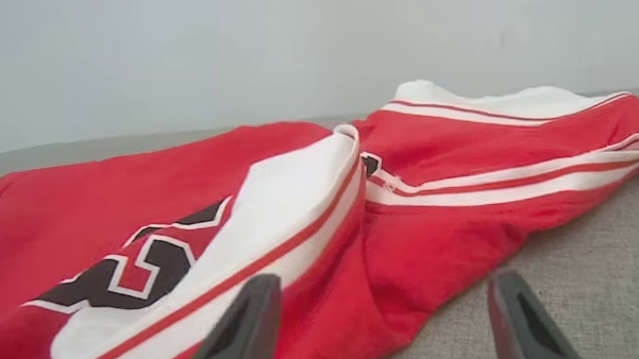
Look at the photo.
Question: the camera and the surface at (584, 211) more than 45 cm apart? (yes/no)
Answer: No.

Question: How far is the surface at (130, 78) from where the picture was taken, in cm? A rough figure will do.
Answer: 67 cm, roughly.

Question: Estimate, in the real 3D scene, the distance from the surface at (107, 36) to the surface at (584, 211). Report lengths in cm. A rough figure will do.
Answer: ~59 cm

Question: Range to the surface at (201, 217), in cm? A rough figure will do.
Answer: 25 cm.

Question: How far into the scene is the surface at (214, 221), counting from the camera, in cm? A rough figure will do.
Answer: Somewhere near 24 cm.

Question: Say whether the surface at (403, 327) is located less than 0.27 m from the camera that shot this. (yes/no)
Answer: Yes.

